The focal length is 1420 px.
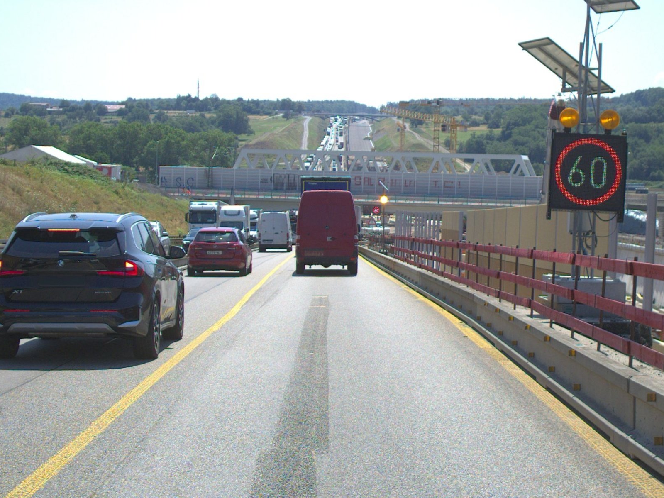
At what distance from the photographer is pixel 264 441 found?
32.4 feet

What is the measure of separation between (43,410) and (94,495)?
3.70 m

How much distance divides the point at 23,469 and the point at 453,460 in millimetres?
2719

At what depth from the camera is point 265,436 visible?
33.4 ft

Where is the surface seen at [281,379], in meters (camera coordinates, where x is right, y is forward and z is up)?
(-0.49, 13.86, -1.26)

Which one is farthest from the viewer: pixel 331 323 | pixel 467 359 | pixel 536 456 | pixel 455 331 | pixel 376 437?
pixel 331 323

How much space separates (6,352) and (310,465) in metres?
6.86

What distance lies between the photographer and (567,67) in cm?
2705

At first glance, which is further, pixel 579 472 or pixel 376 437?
pixel 376 437

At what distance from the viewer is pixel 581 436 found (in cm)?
1031

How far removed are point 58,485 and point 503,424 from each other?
3972 millimetres

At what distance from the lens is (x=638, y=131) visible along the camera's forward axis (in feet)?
82.8

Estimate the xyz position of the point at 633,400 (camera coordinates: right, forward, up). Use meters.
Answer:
(2.10, 9.86, -1.05)

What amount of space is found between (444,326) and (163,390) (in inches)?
346

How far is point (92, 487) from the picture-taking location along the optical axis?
8.13m

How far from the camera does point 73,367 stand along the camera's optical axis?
14.7m

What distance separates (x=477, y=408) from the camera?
11945 mm

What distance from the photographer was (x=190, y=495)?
26.1ft

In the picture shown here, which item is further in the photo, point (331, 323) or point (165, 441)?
point (331, 323)

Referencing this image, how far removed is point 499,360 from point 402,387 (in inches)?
123

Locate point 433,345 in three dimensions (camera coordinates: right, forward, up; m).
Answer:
(1.29, 18.11, -1.21)

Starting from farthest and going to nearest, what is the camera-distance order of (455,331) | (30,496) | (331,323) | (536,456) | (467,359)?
(331,323) > (455,331) > (467,359) > (536,456) > (30,496)

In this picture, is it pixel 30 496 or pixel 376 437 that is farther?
pixel 376 437
